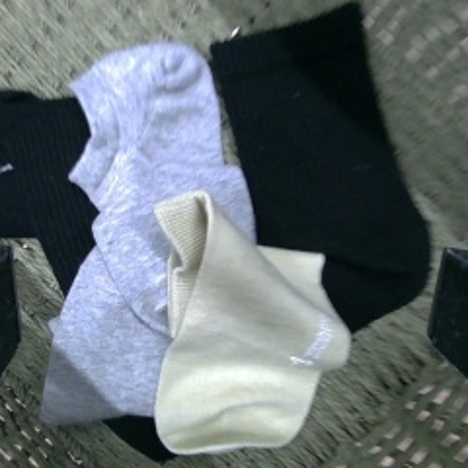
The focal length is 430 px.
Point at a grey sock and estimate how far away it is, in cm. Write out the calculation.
Position in the image: (151, 160)
Opposite edges: (139, 414), (175, 44)
Size in pixels = sqrt((175 - 139)**2 + (414 - 44)**2) = 372 px
True size ~ 17.5 cm
Depth = focal length * true size / size in pixels = 430 * 17.5 / 372 = 20.2 cm
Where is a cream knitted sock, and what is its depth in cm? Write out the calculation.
Position in the image: (260, 334)
Opposite edges: (170, 322), (342, 322)
Size in pixels = 342 - 170 = 172 px
True size ~ 7.4 cm
Depth = focal length * true size / size in pixels = 430 * 7.4 / 172 = 18.5 cm
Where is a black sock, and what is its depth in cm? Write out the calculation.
Position in the image: (334, 209)
Opposite edges: (280, 30), (369, 323)
Size in pixels = sqrt((369 - 280)**2 + (323 - 30)**2) = 306 px
True size ~ 14.9 cm
Depth = focal length * true size / size in pixels = 430 * 14.9 / 306 = 20.9 cm
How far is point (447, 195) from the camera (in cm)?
20.8
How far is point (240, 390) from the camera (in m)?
0.197
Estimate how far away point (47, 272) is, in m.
0.221
